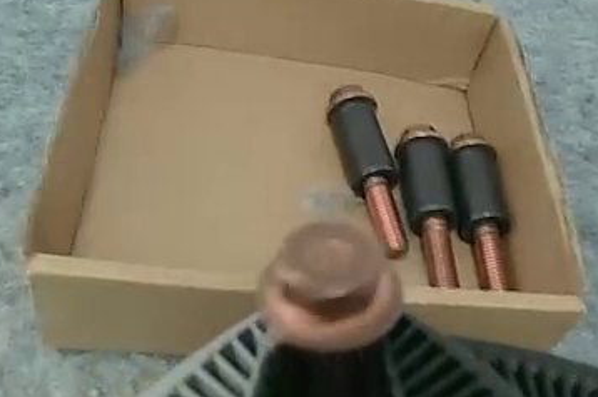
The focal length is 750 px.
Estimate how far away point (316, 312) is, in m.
0.11
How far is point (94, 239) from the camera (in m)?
0.26
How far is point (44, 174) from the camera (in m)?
0.22
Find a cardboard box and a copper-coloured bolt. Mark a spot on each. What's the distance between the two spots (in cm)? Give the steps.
Cardboard box: pixel (191, 154), depth ≈ 29.1 cm
Copper-coloured bolt: pixel (368, 165), depth ≈ 29.4 cm
Difference across the image ≈ 6.8 cm
Depth difference = 29.4 - 29.1 = 0.3 cm
Distance = √(difference across the image² + depth difference²) = √(6.8² + 0.3²) = 6.8 cm
